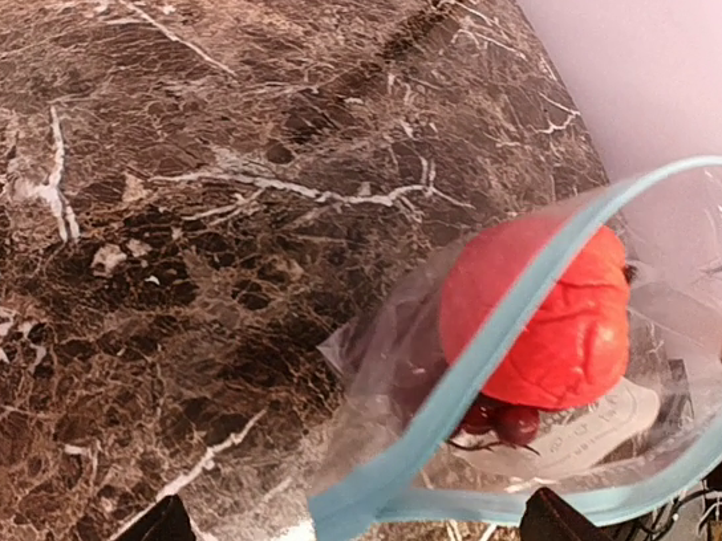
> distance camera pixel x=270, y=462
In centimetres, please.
Roughly 19.4 cm.
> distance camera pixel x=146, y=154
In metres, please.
It's 0.199 m away.
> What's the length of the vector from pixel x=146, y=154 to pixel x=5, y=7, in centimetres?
Best guess: 12.9 cm.
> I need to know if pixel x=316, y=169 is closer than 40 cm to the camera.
Yes
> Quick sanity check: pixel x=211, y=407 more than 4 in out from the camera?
Yes
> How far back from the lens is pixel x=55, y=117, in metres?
Somewhere near 0.175 m.
